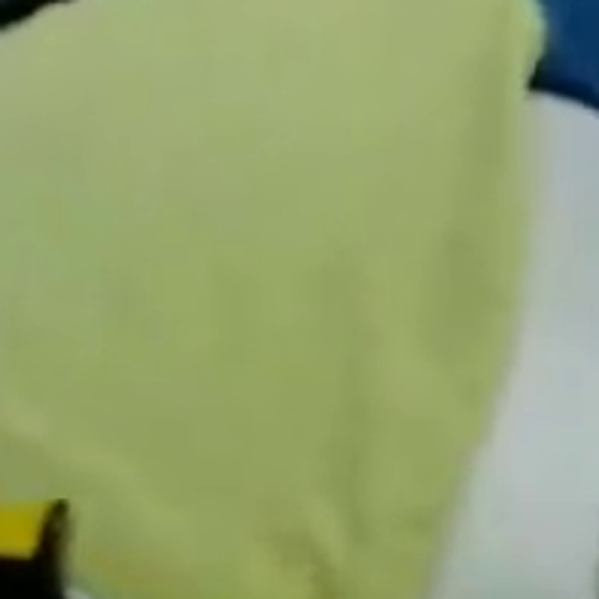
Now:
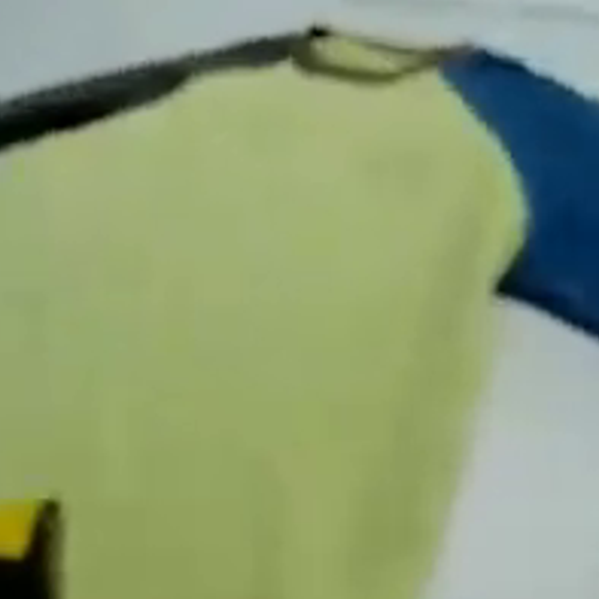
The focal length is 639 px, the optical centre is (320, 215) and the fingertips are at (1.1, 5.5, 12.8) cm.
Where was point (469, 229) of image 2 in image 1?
[491, 39]
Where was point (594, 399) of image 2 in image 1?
out of view
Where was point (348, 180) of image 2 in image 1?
[359, 13]
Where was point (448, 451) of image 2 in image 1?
[508, 228]
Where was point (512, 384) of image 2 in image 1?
[559, 163]
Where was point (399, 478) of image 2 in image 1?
[466, 255]
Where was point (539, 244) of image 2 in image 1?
[561, 46]
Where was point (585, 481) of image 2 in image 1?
out of view
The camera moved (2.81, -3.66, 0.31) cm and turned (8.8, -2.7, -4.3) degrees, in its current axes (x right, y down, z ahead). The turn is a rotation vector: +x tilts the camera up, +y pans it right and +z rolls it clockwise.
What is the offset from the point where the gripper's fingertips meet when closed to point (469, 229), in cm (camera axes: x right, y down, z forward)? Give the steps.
In image 1: (491, 39)
Lens distortion: too large to triangulate
Estimated depth: about 26.8 cm
Right of the camera: about 6.4 cm
Down from the camera: about 0.6 cm
From the fingertips = (right, down, depth) - fingertips = (6.4, 0.6, 26.8) - (1.1, 5.5, 12.8) = (5.3, -4.9, 14.0) cm
Between the fingers? no
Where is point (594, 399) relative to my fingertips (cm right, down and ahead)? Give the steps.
In image 1: out of view, so can't triangulate
Estimated depth: about 19.5 cm
Right of the camera: about 9.2 cm
Down from the camera: about 6.2 cm
From the fingertips = (right, down, depth) - fingertips = (9.2, 6.2, 19.5) - (1.1, 5.5, 12.8) = (8.1, 0.7, 6.7) cm
Between the fingers? no
